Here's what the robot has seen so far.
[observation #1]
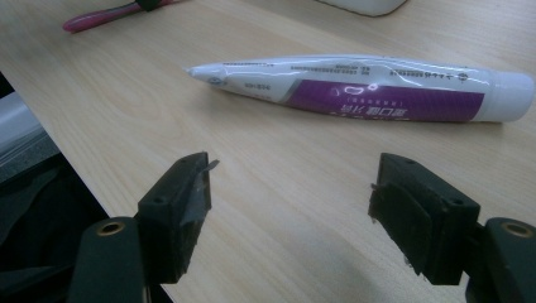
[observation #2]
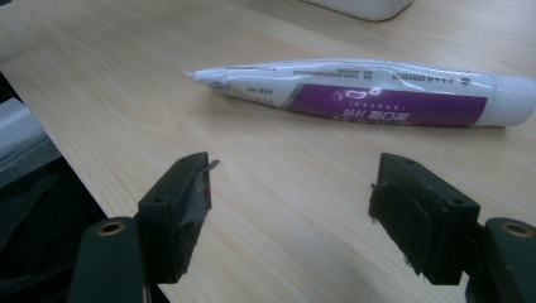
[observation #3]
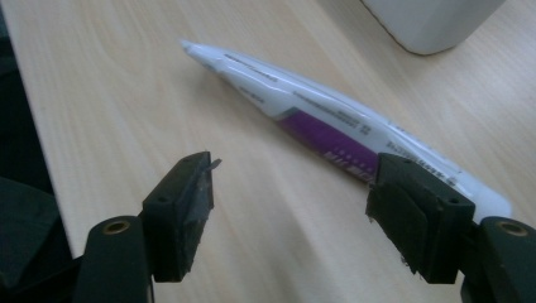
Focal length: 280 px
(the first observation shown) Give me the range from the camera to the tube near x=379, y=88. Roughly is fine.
about 0.16 m

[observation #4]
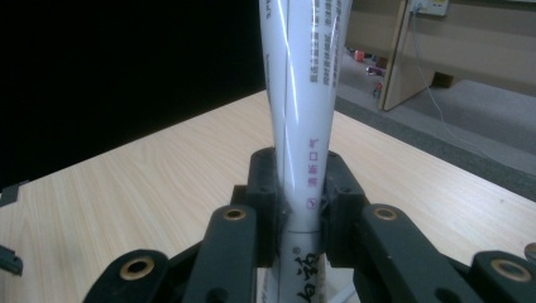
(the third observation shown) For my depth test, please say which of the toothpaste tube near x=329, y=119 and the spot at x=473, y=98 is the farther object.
the spot at x=473, y=98

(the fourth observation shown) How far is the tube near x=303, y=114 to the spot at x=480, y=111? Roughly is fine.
about 2.07 m

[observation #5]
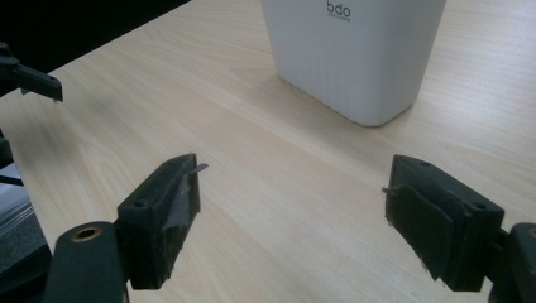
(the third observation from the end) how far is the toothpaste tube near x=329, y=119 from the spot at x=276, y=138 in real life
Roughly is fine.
about 0.04 m

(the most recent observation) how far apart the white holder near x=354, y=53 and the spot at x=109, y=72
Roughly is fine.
about 0.36 m

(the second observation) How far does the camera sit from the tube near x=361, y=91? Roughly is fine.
about 0.16 m

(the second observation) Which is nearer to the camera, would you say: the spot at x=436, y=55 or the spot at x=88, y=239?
the spot at x=88, y=239

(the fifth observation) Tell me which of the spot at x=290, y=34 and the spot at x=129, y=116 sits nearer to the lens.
the spot at x=290, y=34

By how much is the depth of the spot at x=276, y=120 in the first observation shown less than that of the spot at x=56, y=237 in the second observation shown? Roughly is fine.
0.08 m

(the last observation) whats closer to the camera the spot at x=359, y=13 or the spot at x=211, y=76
the spot at x=359, y=13

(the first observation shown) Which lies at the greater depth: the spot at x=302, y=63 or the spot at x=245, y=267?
the spot at x=302, y=63

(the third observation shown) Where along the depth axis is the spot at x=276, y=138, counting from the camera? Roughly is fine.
about 0.17 m

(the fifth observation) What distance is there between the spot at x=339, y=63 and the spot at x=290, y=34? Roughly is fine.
about 0.06 m

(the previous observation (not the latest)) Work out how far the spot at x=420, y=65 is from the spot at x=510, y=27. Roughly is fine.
about 0.41 m

